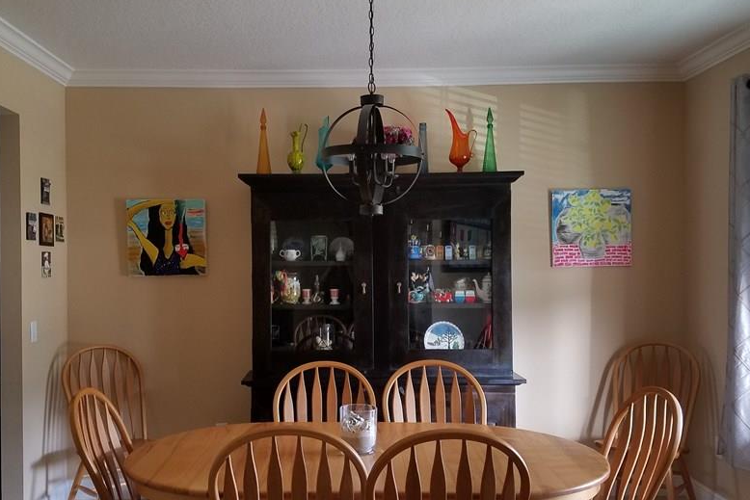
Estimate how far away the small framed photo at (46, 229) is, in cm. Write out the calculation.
Edge pixels: (46, 213), (46, 246)
Actual size ≈ 19.9 cm
Apparent size = 246 − 213 = 33 px
Focal length ≈ 740 px
Depth = focal length × actual size / apparent size = 740 × 19.9 / 33 = 446.2 cm
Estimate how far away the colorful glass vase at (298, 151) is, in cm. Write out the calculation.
Edge pixels: (300, 124), (295, 173)
Actual size ≈ 29.8 cm
Apparent size = √((300 − 295)² + (173 − 124)²) = 49 px
Depth = focal length × actual size / apparent size = 740 × 29.8 / 49 = 450.0 cm
